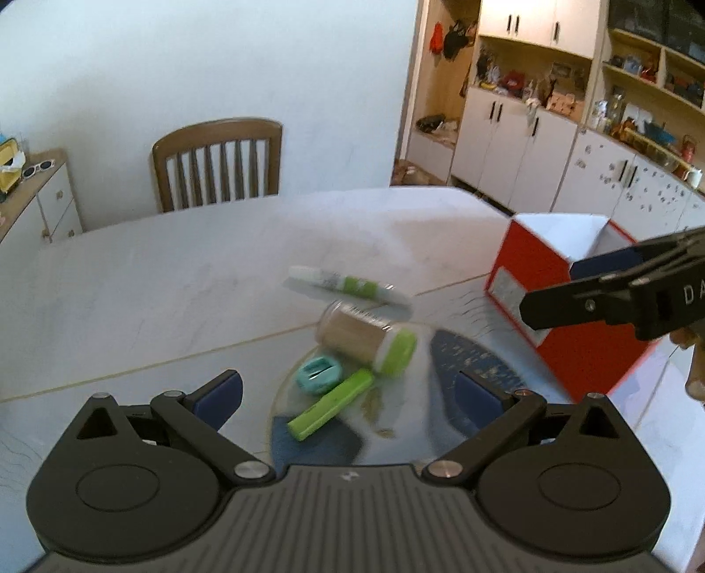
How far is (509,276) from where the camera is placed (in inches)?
13.92

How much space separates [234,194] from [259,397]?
1.041 m

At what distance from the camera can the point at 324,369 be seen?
0.882ft

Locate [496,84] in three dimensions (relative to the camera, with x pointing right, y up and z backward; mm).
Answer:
(1193, 1688, -2071)

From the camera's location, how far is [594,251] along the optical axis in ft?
1.525

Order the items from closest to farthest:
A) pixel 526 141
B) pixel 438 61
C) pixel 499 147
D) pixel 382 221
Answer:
1. pixel 382 221
2. pixel 526 141
3. pixel 499 147
4. pixel 438 61

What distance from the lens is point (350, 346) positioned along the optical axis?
0.904 feet

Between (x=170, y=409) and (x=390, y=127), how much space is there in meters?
1.400

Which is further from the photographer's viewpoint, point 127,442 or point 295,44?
point 295,44

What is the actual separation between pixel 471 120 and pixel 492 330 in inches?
96.57

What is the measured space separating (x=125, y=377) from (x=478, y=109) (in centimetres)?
267.3

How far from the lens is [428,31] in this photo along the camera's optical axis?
220.8 centimetres

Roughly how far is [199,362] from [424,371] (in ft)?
0.681

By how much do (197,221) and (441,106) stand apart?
120.07 inches

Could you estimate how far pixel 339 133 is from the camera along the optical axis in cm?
117.5

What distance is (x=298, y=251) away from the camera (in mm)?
423

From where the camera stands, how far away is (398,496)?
5.2 centimetres

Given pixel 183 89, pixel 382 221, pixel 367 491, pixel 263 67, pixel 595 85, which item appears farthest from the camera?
pixel 595 85

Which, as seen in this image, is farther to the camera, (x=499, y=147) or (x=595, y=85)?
(x=499, y=147)

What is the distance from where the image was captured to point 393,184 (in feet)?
8.902

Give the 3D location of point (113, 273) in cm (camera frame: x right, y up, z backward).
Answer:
(-30.4, 2.6, -34.8)

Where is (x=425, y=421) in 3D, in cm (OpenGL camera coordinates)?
(6.4, -10.6, -25.6)

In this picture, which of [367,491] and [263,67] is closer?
[367,491]
